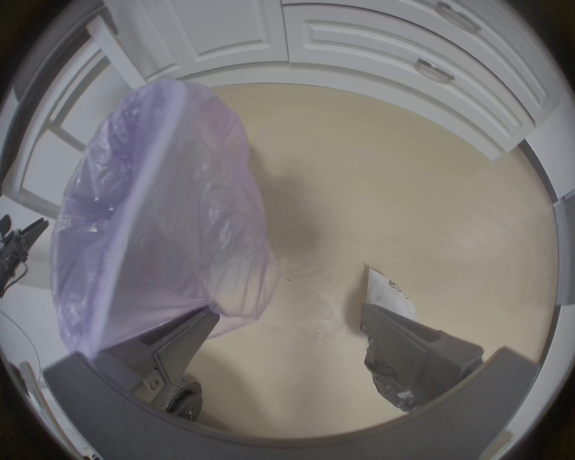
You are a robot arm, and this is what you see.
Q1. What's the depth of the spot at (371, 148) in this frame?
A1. Its depth is about 308 mm.

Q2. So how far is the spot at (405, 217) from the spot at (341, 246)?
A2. Just about 149 mm.

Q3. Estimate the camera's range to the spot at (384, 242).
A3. Depth: 258 mm.

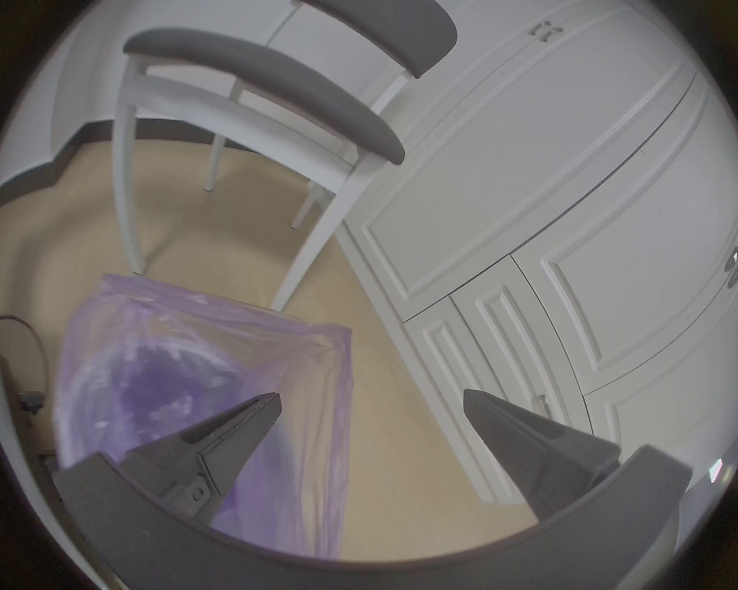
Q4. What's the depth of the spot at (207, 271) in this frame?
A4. Its depth is about 397 mm.

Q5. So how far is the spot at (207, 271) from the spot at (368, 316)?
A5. Just about 491 mm.

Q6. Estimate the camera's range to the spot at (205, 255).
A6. Depth: 409 mm.

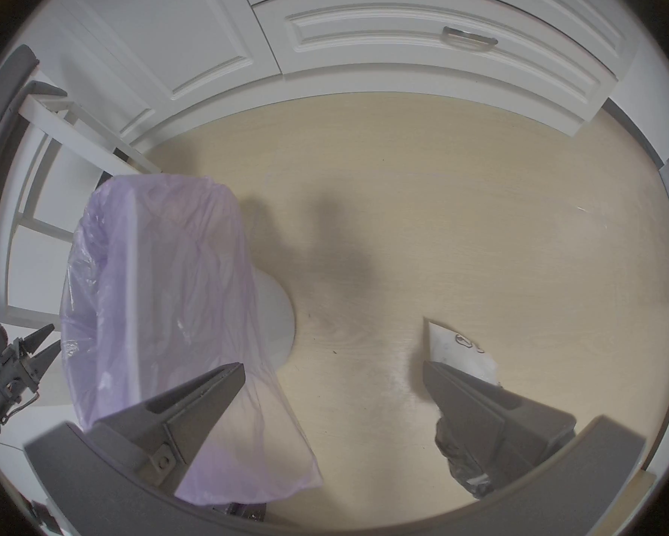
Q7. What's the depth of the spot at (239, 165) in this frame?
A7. Its depth is about 387 mm.

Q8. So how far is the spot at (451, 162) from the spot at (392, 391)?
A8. Just about 394 mm.

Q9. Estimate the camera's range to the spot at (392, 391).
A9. Depth: 243 mm.

